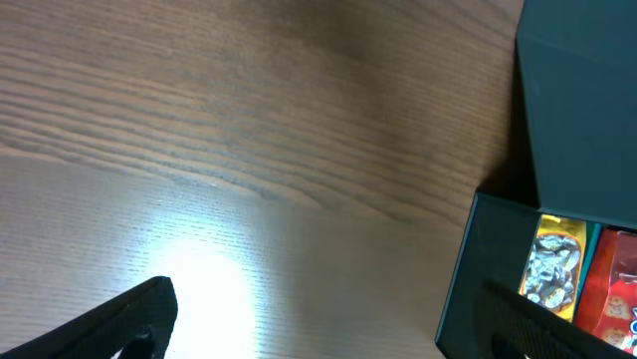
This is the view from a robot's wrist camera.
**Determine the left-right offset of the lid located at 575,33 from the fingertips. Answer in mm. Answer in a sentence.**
To line the gripper up with the lid located at 575,33, it needs to move 270 millimetres to the right.

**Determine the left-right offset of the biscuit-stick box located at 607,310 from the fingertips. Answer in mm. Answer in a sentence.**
To line the gripper up with the biscuit-stick box located at 607,310, it needs to move 283 millimetres to the right.

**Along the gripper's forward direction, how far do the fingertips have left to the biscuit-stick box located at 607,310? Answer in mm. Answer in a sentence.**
Ignoring sideways offset, the biscuit-stick box located at 607,310 is ahead of the fingertips along the tool axis by 158 millimetres.

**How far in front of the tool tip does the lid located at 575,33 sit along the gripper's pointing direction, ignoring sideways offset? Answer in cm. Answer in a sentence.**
Only counting the approach direction, the lid located at 575,33 is forward of the fingertip plane by 30.4 centimetres.

